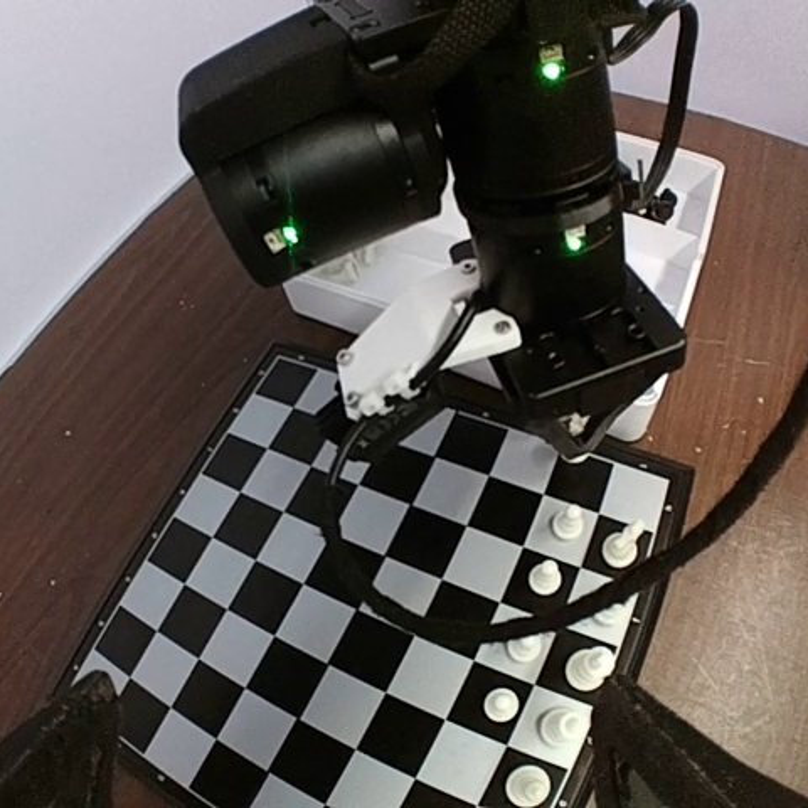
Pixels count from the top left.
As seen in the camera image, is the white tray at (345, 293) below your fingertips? No
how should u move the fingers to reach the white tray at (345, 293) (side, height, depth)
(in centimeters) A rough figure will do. Left 1 cm / up 1 cm / forward 30 cm
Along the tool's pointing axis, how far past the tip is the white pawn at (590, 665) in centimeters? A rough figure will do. 10 cm
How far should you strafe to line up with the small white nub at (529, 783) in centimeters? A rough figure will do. Right 8 cm
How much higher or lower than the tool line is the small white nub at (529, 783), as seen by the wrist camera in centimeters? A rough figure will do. Down 15 cm
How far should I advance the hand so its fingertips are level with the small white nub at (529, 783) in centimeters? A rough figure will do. 6 cm
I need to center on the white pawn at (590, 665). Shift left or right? Right
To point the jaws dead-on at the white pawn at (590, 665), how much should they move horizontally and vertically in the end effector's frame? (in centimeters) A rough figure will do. Right 11 cm / down 11 cm
